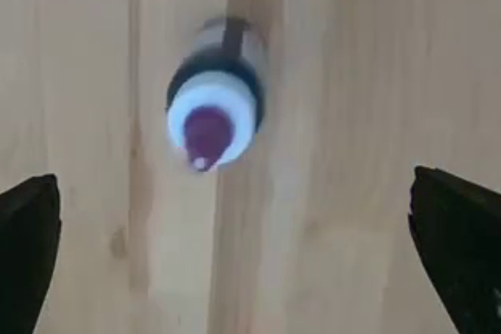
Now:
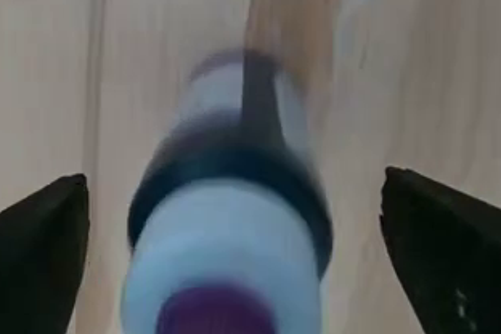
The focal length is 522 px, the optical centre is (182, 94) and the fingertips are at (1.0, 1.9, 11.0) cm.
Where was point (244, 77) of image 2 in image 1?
[226, 29]
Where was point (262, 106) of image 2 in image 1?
[236, 46]
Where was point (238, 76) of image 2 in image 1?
[222, 29]
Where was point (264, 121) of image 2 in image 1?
[235, 52]
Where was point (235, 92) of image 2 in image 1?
[219, 35]
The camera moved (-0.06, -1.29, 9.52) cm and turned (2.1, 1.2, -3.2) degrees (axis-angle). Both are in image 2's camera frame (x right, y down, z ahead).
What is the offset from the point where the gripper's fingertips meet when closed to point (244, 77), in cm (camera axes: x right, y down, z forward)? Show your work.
In image 1: (226, 29)
Lens distortion: small
Corrected for the turn = (226, 29) rotated by (-2.1, -1.2, 3.2) degrees = (218, 51)
Disparity in x = 218 - 244 = -26 px
Pixels from centre = 218 - 182 = 36 px
Depth = (focal length · move right - pixels from centre · move ahead) / disparity = (522 · (-0.06) - 36 · 9.52) / (-26) = (-31.32 - 342.72) / (-26) = -374.04 / (-26) = 14.4 cm
Right of the camera = (x - centre x) · depth / focal length = (244 - 182) · 14.4 / 522 = 1.7 cm
Down from the camera = (y - centre y) · depth / focal length = (77 - 94) · 14.4 / 522 = -0.5 cm
Offset = (right, down, depth) - fingertips = (1.7, -0.5, 14.4) - (1.0, 1.9, 11.0) = (0.7, -2.4, 3.4) cm
Between the fingers? no
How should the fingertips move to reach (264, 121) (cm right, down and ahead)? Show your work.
In image 1: (235, 52)
Lens distortion: small
Corrected for the turn = (235, 52) rotated by (-2.1, -1.2, 3.2) degrees = (226, 74)
Disparity in y = 74 - 121 = -47 px
Pixels from centre = 74 - 94 = -20 px
Depth = (focal length · move down - pixels from centre · move ahead) / disparity = (522 · (-1.29) - (-20) · 9.52) / (-47) = (-673.38 - (-190.4)) / (-47) = -482.98 / (-47) = 10.3 cm
Right of the camera = (x - centre x) · depth / focal length = (264 - 182) · 10.3 / 522 = 1.6 cm
Down from the camera = (y - centre y) · depth / focal length = (121 - 94) · 10.3 / 522 = 0.5 cm
Offset = (right, down, depth) - fingertips = (1.6, 0.5, 10.3) - (1.0, 1.9, 11.0) = (0.6, -1.4, -0.7) cm
Between the fingers? maybe
